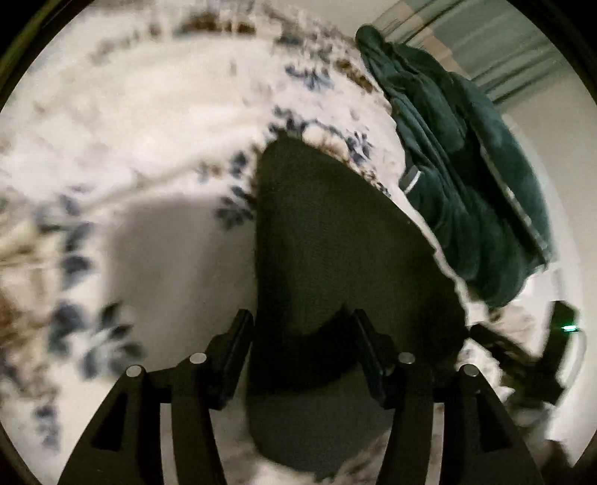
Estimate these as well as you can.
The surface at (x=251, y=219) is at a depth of seventeen centimetres.
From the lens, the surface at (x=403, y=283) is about eighteen centimetres away.
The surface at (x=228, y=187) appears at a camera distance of sixteen centimetres.
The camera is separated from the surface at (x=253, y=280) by sixteen centimetres.
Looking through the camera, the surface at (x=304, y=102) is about twenty-five centimetres away.
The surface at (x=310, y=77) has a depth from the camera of twenty-eight centimetres.
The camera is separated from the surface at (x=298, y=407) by twelve centimetres.
